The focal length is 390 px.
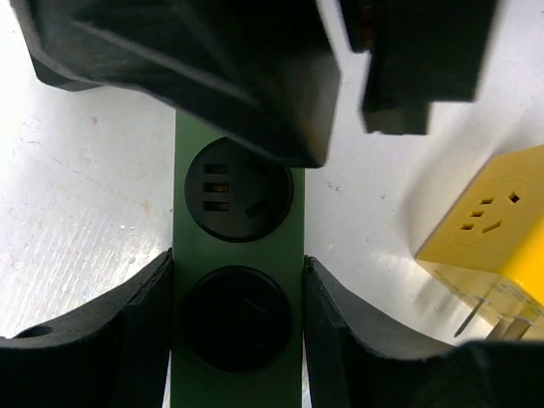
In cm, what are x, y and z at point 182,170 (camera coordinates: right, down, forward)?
(-3.1, -1.1, 13.3)

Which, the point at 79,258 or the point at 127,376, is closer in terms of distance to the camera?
the point at 127,376

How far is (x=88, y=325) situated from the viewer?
0.08 metres

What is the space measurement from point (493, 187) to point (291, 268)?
0.09m

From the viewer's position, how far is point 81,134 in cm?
15.8

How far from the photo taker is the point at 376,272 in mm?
168

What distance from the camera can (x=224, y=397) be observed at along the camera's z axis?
12.9 cm

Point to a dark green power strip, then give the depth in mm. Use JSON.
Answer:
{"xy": [237, 394], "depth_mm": 129}

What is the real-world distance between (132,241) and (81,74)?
7.6cm

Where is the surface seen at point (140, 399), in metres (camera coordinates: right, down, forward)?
(-0.032, 0.047, 0.091)

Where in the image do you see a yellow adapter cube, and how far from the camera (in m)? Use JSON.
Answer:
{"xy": [513, 241], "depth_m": 0.122}

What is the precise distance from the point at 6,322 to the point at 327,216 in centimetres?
13.8

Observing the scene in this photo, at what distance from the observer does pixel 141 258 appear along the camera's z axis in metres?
0.16

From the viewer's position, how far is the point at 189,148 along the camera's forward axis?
0.436 ft

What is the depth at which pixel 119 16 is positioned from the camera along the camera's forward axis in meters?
0.07

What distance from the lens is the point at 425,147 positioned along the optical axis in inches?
6.85

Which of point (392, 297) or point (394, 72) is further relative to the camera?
point (392, 297)

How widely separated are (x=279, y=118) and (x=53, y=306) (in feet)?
0.45
